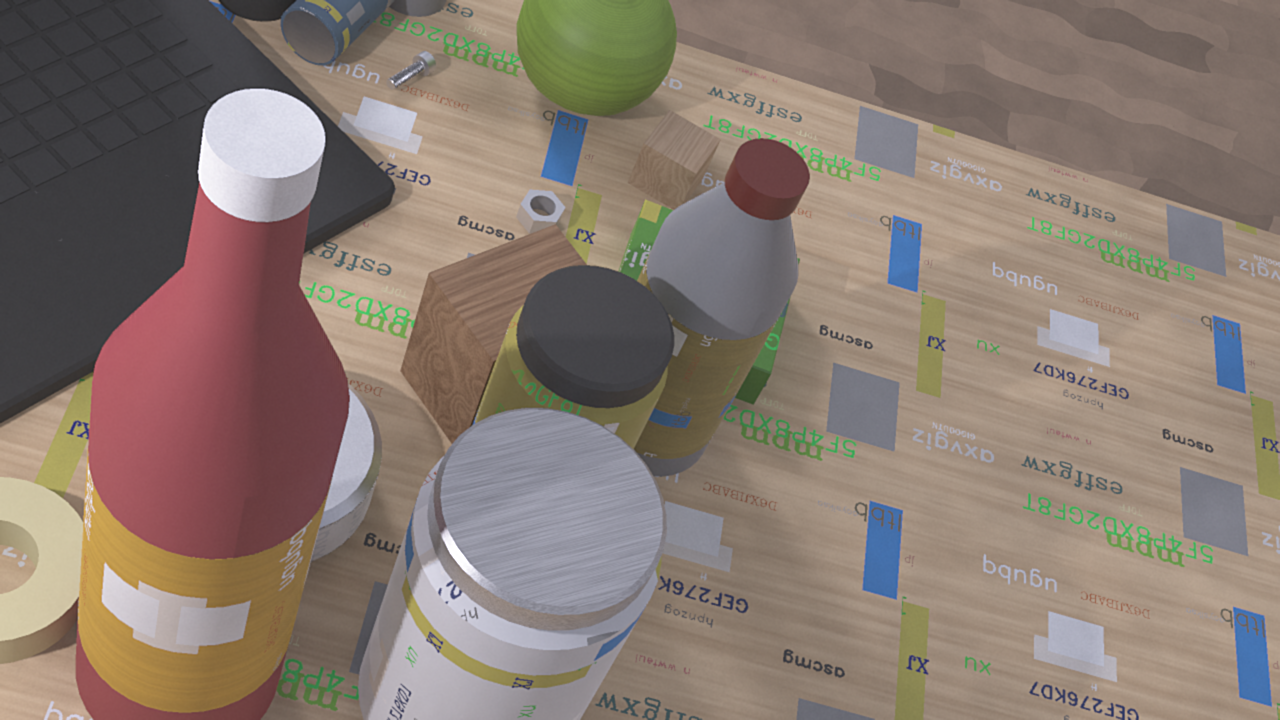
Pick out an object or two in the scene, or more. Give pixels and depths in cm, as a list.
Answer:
- bolt [418,67]: 89.0 cm
- nut [543,204]: 86.4 cm

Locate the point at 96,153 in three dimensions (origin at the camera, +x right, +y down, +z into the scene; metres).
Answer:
(-0.243, -0.092, 0.797)

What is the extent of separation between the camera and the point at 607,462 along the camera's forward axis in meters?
0.606

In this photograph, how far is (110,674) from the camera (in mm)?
620

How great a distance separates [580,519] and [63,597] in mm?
211

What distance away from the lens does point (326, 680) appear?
0.694 m

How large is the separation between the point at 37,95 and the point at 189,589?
34.0 centimetres

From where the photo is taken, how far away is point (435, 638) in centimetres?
59.9

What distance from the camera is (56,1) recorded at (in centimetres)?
84.4

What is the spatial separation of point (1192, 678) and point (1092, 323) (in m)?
0.201

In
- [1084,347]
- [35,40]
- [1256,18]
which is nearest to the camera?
[35,40]

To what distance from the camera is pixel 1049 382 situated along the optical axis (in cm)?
89.3

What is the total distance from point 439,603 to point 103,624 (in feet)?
0.379

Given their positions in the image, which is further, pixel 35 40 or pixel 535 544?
pixel 35 40

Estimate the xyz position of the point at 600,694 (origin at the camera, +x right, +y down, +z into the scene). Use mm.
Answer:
(-16, 136, 723)

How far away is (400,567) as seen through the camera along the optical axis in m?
0.614

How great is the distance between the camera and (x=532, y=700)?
61.2cm

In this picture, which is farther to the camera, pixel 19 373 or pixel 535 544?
pixel 19 373
